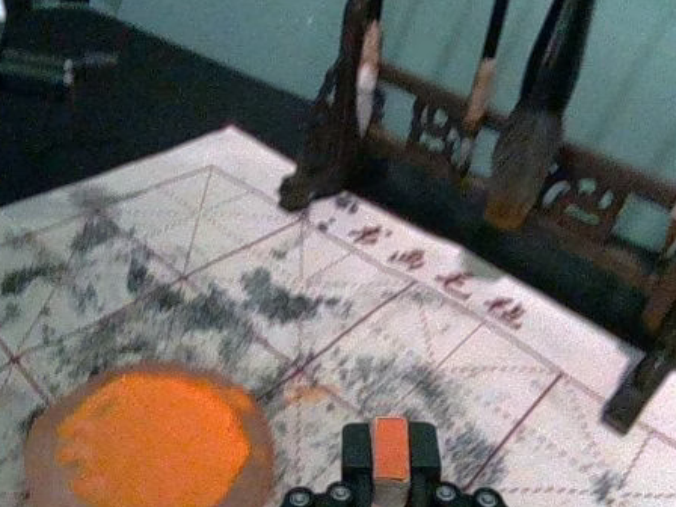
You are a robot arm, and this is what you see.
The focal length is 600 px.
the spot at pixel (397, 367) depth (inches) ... 12.2
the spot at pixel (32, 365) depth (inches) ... 11.6
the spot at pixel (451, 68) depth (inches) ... 18.7
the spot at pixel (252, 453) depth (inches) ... 9.7
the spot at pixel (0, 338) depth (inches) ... 12.1
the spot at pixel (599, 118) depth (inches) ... 16.2
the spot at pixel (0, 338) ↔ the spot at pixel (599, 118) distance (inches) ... 15.6
